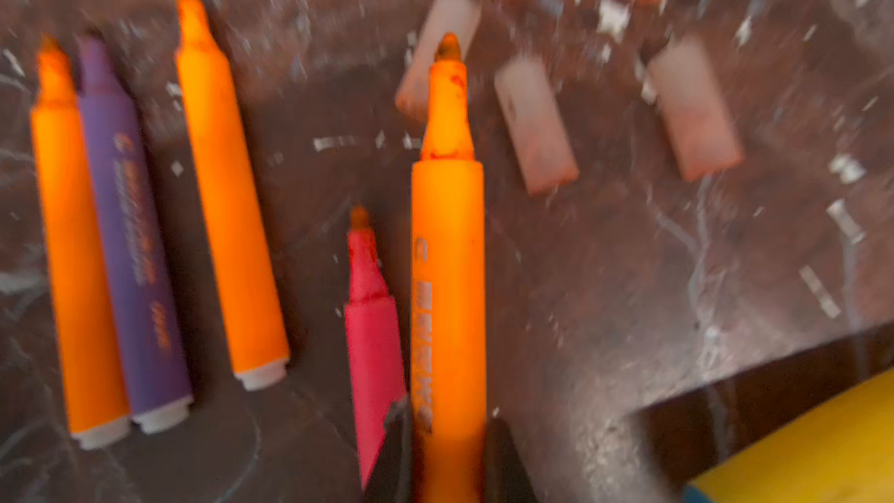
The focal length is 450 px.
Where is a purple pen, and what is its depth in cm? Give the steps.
Location: (131, 239)
Edges: (100, 40), (165, 429)
Size in the image = sqrt((165 - 100)^2 + (429 - 40)^2) = 394 px
Physical size: about 11.7 cm
Distance from the camera = focal length * physical size / size in the image = 450 * 11.7 / 394 = 13.4 cm
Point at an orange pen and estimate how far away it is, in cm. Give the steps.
Location: (447, 280)
Edges: (412, 313), (485, 312)
Size in the image = sqrt((485 - 412)^2 + (313 - 312)^2) = 73 px
Physical size: about 1.4 cm
Distance from the camera = focal length * physical size / size in the image = 450 * 1.4 / 73 = 8.6 cm
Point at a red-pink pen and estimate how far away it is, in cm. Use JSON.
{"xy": [371, 341], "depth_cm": 12.5}
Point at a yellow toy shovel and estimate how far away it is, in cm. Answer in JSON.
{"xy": [884, 431], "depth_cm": 10.3}
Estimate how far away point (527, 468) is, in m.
0.130
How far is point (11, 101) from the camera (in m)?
0.157
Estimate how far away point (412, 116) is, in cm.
14.1
